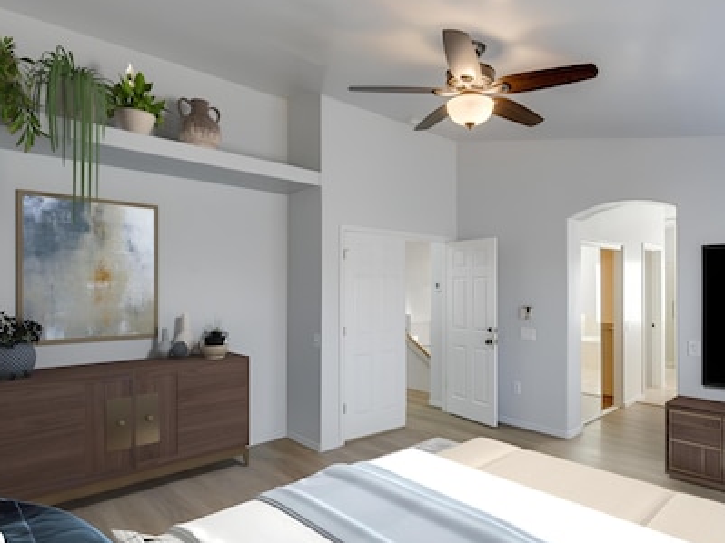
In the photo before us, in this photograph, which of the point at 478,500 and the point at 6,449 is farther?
the point at 6,449

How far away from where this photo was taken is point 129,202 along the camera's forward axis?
397 centimetres

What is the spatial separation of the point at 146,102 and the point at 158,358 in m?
1.83

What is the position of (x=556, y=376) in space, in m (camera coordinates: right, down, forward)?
(1.85, 1.00, 4.56)

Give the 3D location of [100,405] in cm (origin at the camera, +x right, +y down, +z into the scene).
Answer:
(-164, 87, 343)

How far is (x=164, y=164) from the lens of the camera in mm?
3781

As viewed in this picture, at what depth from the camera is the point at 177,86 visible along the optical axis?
13.6ft

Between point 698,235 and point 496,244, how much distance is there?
183 centimetres

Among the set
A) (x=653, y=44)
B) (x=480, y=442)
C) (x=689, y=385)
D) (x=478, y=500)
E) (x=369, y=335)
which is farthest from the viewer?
(x=369, y=335)

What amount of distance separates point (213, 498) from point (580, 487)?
2446mm

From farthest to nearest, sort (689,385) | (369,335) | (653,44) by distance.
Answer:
(369,335) > (689,385) > (653,44)

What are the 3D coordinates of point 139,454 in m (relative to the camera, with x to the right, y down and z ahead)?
(-1.48, 1.24, 3.58)

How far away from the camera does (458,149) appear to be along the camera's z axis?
5479 millimetres

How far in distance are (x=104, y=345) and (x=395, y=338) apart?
247 centimetres

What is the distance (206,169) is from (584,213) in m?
3.26

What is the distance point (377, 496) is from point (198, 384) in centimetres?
220

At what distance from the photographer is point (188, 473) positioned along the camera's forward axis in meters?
3.97

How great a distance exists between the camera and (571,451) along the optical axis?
164 inches

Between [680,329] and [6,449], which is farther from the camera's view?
[680,329]

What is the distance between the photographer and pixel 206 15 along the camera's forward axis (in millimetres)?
3145

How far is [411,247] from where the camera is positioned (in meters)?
9.08

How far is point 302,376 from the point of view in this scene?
4.57m

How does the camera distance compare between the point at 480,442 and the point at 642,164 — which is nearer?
the point at 480,442
